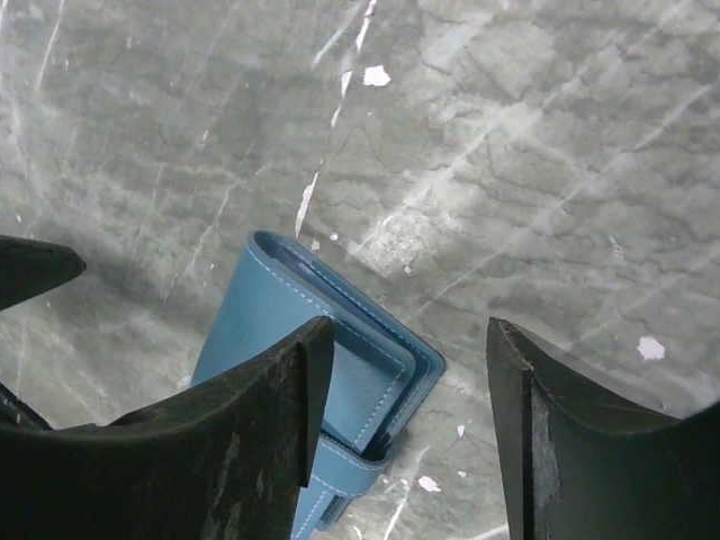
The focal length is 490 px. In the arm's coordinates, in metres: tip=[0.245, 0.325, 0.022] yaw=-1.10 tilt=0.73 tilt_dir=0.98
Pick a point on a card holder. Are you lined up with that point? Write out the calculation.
Card holder: at (285, 289)
Spot straight below the gripper: (427, 314)
Error right in the image ≈ -0.041 m
Error up in the image ≈ 0.010 m
Image right, in the arm's axes = (cos(yaw), sin(yaw)) = (cos(-1.10), sin(-1.10)) = (0.454, -0.891)
Image up, in the arm's axes = (-sin(yaw), cos(yaw)) = (0.891, 0.454)
Move = error right * image right + error up * image up = -0.041 * (0.454, -0.891) + 0.010 * (0.891, 0.454) = (-0.010, 0.041) m
New position = tip + move = (0.245, 0.325) + (-0.010, 0.041) = (0.235, 0.366) m
Distance to move = sqrt((-0.010)^2 + 0.041^2) = 0.042 m
Lined up (within 0.02 m)? 0.042 >= 0.02, so no
